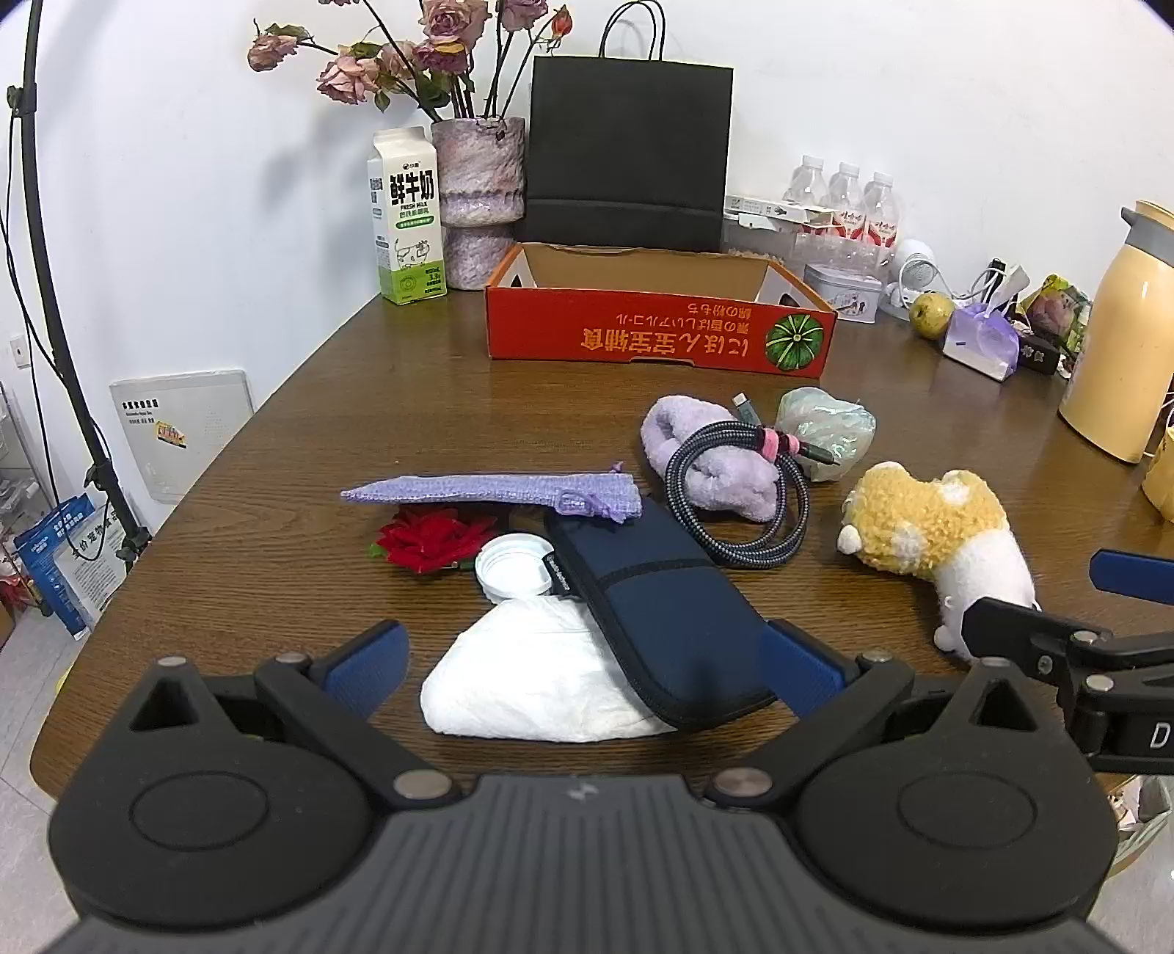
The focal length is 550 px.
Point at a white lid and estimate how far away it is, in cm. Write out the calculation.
Location: (511, 568)
Endpoints: (475, 573), (542, 561)
Size in pixels = √((542 − 475)² + (573 − 561)²) = 68 px
True size ≈ 3.2 cm
Depth = focal length × true size / size in pixels = 550 × 3.2 / 68 = 25.9 cm
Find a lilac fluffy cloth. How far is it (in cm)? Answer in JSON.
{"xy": [727, 478], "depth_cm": 28.6}
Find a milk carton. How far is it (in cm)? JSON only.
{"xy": [401, 170], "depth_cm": 55.3}
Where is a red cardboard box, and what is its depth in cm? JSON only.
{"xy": [735, 312], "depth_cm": 45.7}
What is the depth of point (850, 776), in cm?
5.6
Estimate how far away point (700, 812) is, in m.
0.054
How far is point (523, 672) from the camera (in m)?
0.207
